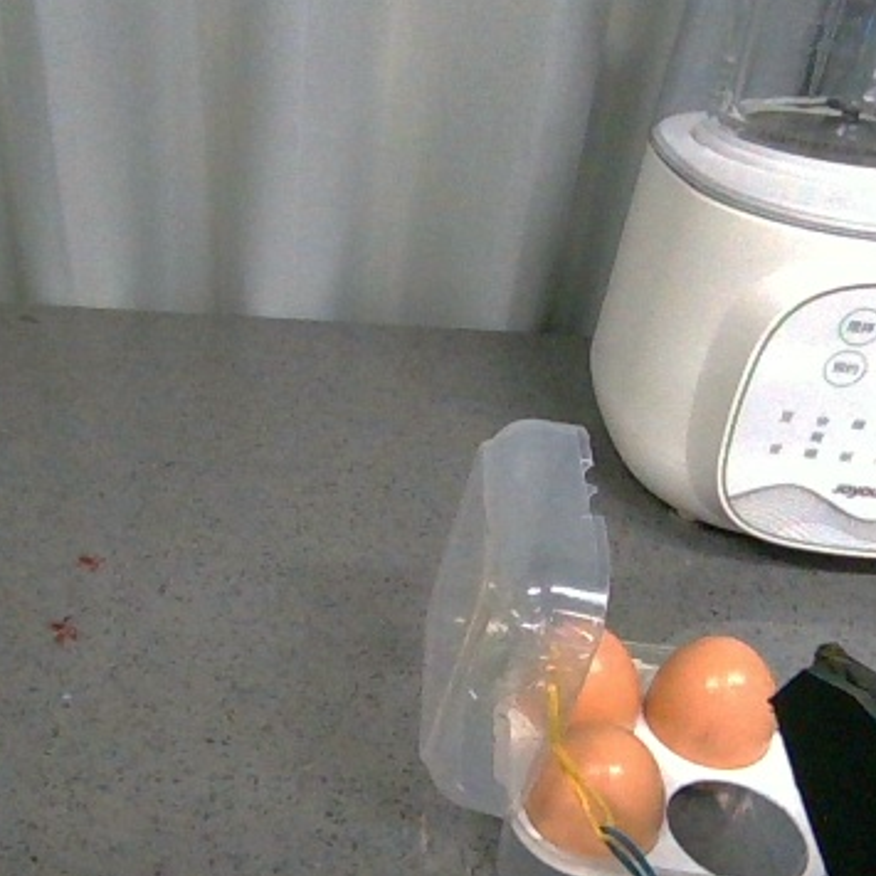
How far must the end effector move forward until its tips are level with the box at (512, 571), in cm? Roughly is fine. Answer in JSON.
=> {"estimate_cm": 13}
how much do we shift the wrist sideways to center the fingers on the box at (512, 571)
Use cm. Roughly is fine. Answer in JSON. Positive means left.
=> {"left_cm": -5}
